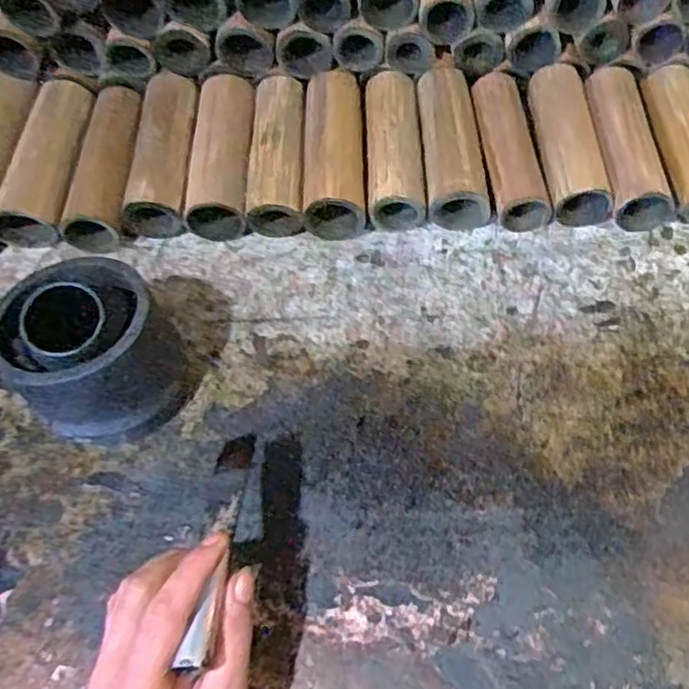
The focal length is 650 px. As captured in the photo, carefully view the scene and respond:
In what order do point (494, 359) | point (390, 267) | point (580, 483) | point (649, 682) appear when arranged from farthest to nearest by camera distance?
1. point (390, 267)
2. point (494, 359)
3. point (580, 483)
4. point (649, 682)

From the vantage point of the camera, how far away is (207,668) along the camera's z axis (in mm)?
374

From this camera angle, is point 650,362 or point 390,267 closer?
point 650,362

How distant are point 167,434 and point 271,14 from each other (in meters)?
0.39

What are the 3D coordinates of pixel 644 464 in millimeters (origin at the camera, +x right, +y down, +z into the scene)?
(227, 90, 468)

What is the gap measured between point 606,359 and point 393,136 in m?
0.29

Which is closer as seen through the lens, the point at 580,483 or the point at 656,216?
the point at 580,483

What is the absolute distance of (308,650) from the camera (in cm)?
43.6

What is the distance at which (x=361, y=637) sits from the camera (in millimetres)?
439

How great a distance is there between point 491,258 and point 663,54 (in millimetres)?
297

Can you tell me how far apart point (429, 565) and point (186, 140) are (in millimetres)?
440

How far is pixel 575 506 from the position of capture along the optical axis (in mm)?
459

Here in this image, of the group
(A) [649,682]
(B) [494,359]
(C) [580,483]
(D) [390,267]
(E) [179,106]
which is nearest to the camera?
(A) [649,682]

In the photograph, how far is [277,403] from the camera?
0.52 m

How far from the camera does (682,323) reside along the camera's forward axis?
20.76 inches

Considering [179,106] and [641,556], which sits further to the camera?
[179,106]

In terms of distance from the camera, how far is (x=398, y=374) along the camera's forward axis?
1.740 ft

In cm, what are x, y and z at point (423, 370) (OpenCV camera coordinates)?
(6.7, 1.9, 52.9)

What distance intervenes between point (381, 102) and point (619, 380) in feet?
1.17

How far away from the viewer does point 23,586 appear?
47.0 centimetres

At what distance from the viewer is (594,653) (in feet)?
1.35

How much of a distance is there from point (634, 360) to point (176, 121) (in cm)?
47.5

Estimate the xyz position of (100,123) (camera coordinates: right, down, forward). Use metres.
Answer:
(-0.227, -0.214, 0.644)
